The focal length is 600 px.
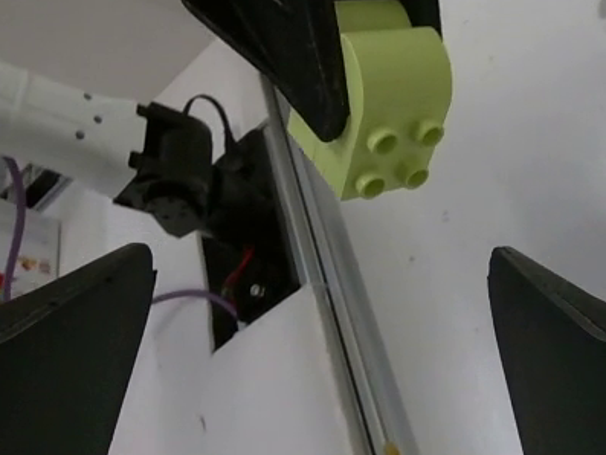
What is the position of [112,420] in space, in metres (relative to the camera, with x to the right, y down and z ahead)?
(-0.040, 0.040, 0.130)

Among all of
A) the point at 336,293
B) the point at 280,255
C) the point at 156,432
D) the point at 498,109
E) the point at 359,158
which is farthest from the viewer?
the point at 156,432

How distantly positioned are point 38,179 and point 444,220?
0.794m

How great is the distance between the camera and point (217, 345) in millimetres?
562

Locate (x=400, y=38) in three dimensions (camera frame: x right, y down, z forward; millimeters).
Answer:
(28, -54, 166)

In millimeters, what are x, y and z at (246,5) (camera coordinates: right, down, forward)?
(-18, -71, 188)

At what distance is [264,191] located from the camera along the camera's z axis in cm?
57.4

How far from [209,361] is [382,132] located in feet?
1.425

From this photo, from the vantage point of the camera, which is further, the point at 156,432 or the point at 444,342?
the point at 156,432

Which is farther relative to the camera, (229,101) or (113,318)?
(229,101)

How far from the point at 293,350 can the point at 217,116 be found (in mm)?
317

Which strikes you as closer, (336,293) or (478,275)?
(478,275)

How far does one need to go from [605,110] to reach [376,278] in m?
0.202

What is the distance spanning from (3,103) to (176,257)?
11.11 inches

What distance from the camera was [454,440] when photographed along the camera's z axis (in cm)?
37.7

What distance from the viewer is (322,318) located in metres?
0.476

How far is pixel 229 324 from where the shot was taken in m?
0.560

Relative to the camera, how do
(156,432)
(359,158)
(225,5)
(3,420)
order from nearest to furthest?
(3,420) < (359,158) < (225,5) < (156,432)

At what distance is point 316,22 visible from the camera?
0.531 feet

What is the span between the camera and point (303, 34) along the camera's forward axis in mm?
167

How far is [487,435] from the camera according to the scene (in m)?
0.363

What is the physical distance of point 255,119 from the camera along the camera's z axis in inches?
25.07

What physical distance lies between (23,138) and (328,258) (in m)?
0.246
